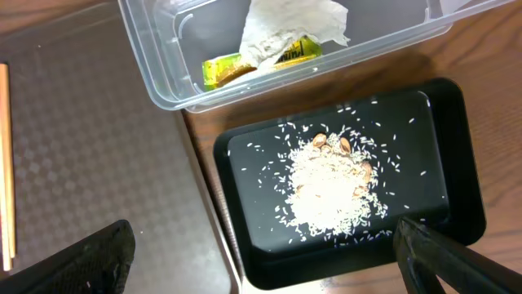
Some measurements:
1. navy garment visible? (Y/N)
N
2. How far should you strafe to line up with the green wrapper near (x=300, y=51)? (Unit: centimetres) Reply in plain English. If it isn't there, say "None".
For the green wrapper near (x=300, y=51): 4.5 cm right.
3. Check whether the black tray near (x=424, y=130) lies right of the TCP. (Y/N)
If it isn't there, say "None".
Y
